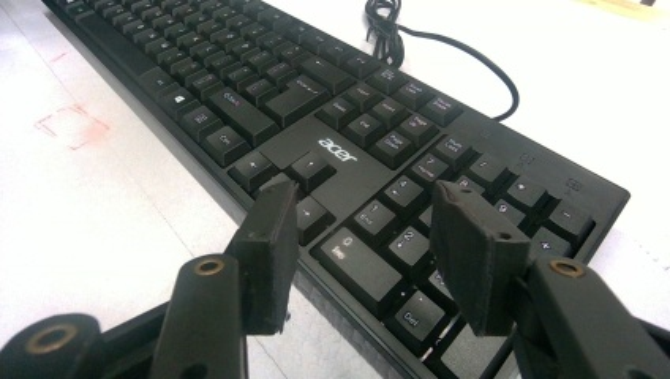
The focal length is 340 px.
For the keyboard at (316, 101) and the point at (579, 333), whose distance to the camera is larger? The keyboard at (316, 101)
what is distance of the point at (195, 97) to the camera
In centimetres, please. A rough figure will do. Roughly 21cm
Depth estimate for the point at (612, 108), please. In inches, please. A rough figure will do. Roughly 9in
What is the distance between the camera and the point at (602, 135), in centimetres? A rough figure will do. Roughly 21cm
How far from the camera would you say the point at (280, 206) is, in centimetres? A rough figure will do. Roughly 9cm
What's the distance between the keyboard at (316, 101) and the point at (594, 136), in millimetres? Roughly 167mm
